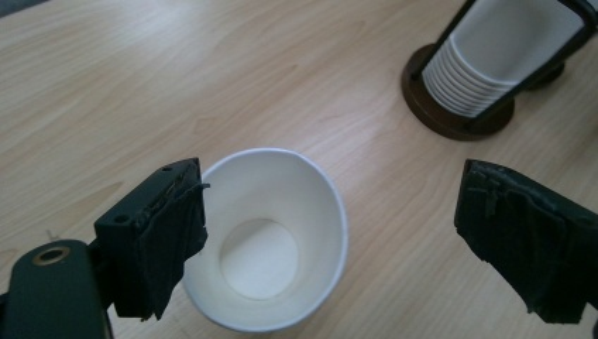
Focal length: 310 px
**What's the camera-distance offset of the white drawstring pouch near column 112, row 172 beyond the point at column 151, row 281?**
This photo doesn't show any white drawstring pouch.

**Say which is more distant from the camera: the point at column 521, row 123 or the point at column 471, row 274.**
Of the point at column 521, row 123 and the point at column 471, row 274, the more remote from the camera is the point at column 521, row 123.

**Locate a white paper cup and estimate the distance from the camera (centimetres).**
column 272, row 239, 21.4 centimeters

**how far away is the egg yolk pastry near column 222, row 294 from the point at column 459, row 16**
I don't see any egg yolk pastry in this image.

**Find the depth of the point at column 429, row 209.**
In camera coordinates, the point at column 429, row 209 has a depth of 23.9 centimeters.

